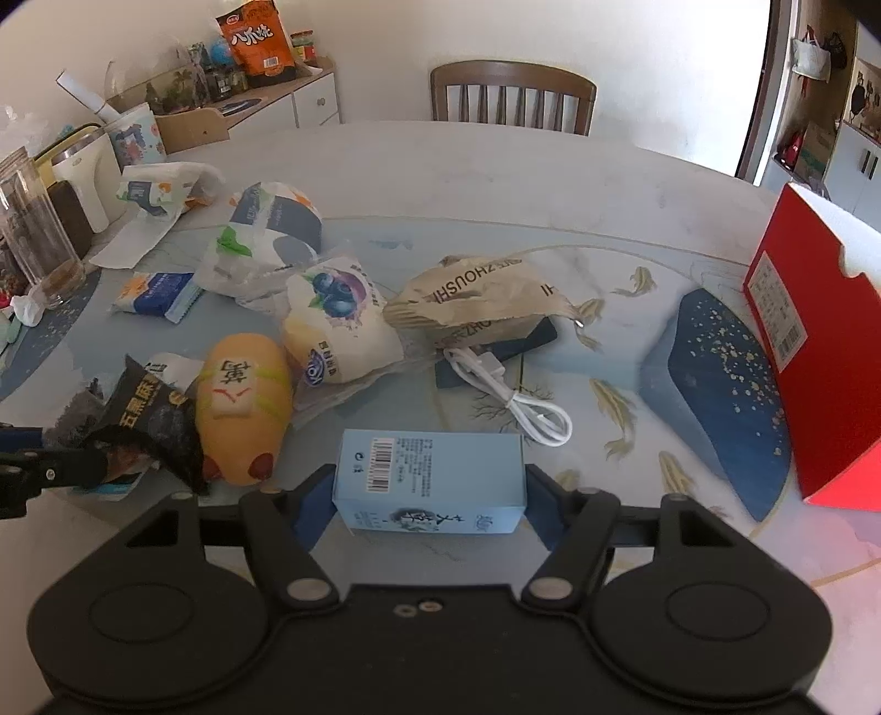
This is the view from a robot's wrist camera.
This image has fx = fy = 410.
Measured from the camera, the closer of the light blue box and the brown bag at column 469, row 298 is the light blue box.
The estimated width of the brown bag at column 469, row 298 is 43mm.
The black packet at column 145, row 413 lies at roughly 165mm from the camera.
